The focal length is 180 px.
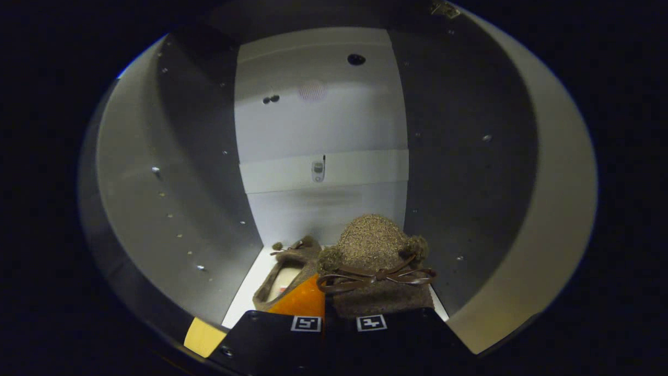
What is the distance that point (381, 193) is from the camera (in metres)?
0.35

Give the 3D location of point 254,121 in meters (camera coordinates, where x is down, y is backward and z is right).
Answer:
(-0.154, -0.312, -0.159)

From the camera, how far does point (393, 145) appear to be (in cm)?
32.0

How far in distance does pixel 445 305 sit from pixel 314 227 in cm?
31.6

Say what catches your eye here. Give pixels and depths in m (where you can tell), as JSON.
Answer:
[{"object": "shoe cabinet", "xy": [319, 126], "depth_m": 0.317}, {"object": "small fitting", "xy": [318, 171], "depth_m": 0.343}, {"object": "brown fuzzy shoe", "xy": [377, 252]}]

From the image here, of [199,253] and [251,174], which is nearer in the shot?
[199,253]

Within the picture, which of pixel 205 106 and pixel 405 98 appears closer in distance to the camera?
pixel 205 106

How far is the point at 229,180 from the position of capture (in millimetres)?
301

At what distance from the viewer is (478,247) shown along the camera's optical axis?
13.6cm

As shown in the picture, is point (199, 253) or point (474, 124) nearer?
point (474, 124)

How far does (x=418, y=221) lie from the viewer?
298mm

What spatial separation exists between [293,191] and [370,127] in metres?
0.21

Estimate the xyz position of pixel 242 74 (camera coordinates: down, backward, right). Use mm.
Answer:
(-285, -274, -202)

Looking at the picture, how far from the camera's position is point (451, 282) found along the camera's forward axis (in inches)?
6.90

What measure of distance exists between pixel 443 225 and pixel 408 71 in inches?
11.84

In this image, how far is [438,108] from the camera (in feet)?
0.62

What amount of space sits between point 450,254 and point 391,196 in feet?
0.61

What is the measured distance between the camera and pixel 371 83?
285 millimetres
